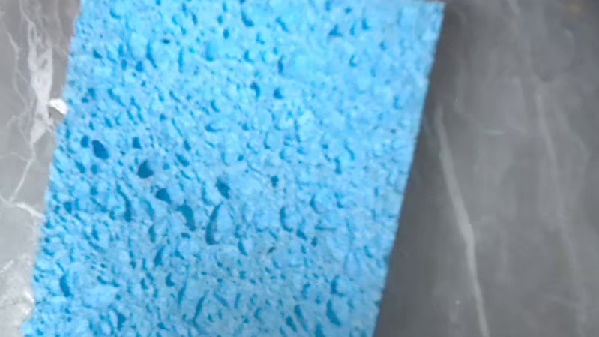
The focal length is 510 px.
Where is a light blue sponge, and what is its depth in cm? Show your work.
Position in the image: (223, 269)
Edges: (39, 240), (378, 313)
Apparent size = √((378 - 39)² + (313 - 240)²) = 347 px
Actual size ≈ 7.5 cm
Depth = focal length × actual size / apparent size = 510 × 7.5 / 347 = 11.0 cm
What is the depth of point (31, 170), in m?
0.146
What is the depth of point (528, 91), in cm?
12.3
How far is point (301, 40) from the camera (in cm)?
10.2
